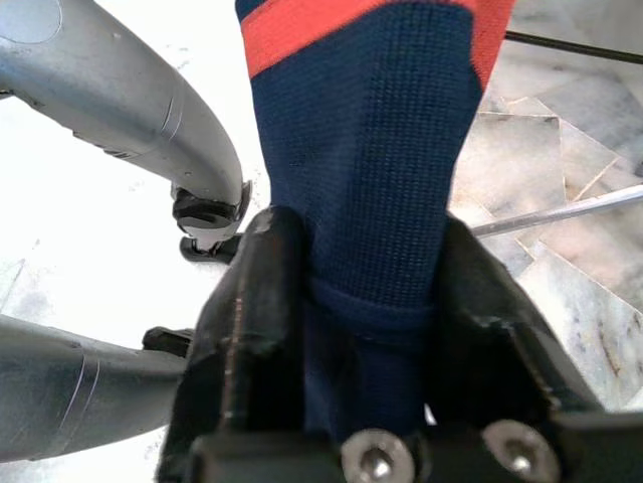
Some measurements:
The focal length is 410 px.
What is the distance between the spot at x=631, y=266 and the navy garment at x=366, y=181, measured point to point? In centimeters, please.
Roughly 101.7 centimeters in a straight line.

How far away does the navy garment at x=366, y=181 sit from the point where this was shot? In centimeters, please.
About 6.3 centimeters.

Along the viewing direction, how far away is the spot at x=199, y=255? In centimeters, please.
Depth: 79.9 centimeters.

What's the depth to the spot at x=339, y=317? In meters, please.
Maybe 0.070 meters.

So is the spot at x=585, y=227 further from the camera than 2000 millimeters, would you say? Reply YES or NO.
NO

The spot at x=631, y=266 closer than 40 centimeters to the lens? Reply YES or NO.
NO

